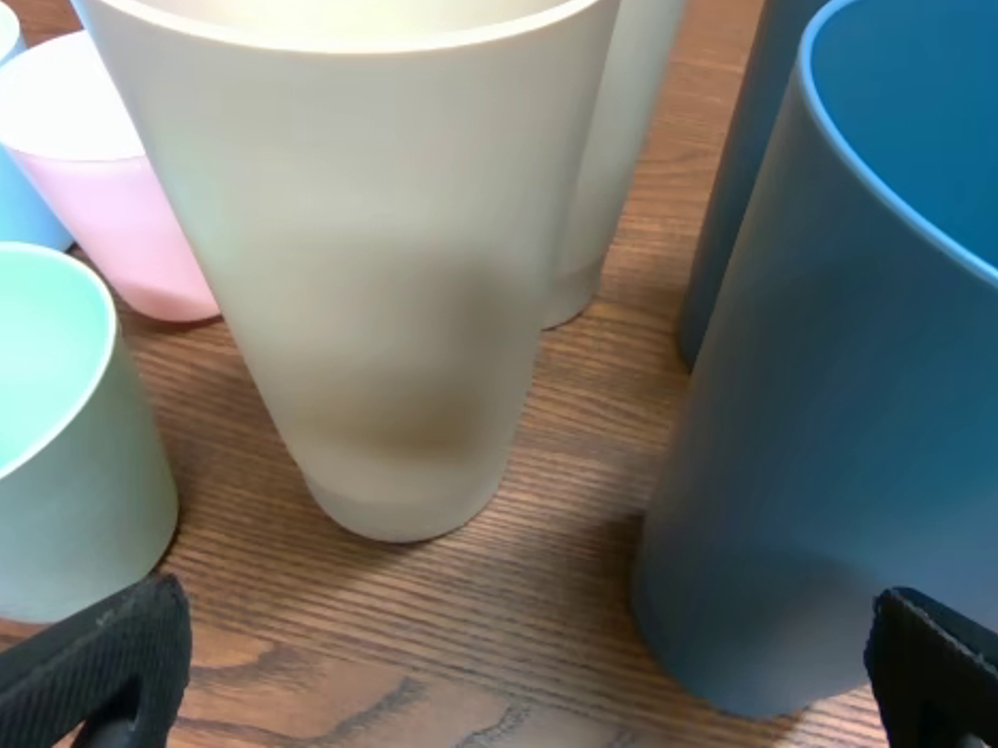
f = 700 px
<question>L/R offset to the cup located at (x=11, y=501) from the tips?
a. 0.103 m to the right
b. 0.103 m to the left</question>
<answer>b.</answer>
<question>How far forward is the cup located at (x=11, y=501), measured from the fingertips along where the gripper points?
a. 0.026 m
b. 0.040 m</question>
<answer>b.</answer>
